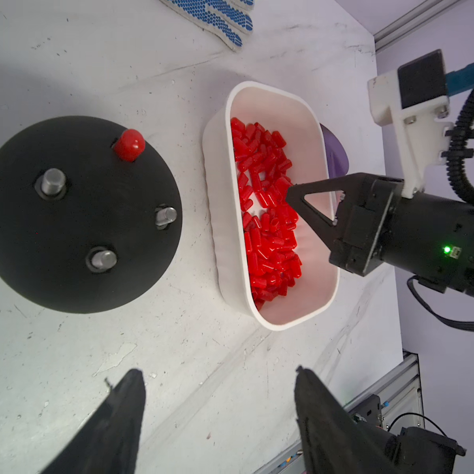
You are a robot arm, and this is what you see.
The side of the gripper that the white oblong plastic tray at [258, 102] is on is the right.
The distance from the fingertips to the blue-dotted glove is 38.9 centimetres.
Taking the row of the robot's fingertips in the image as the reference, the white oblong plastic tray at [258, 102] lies above it.
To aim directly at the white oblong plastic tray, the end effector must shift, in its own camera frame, up.
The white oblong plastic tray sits 31.3 centimetres from the camera.
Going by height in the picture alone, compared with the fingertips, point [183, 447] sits lower.
